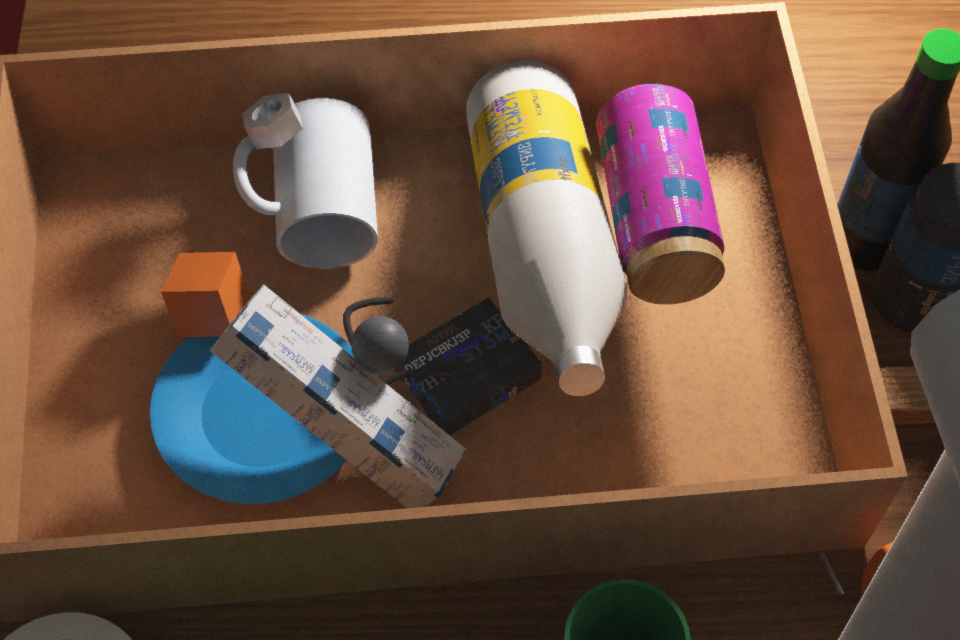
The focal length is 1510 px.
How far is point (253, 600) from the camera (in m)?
1.041
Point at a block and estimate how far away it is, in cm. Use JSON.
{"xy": [204, 293], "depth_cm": 108.7}
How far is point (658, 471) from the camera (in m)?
1.090
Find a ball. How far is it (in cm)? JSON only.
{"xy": [379, 345], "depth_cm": 102.3}
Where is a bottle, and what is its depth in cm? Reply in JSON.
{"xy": [899, 150], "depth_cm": 105.8}
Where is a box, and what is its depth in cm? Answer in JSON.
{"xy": [339, 400], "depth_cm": 102.3}
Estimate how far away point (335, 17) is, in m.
1.308
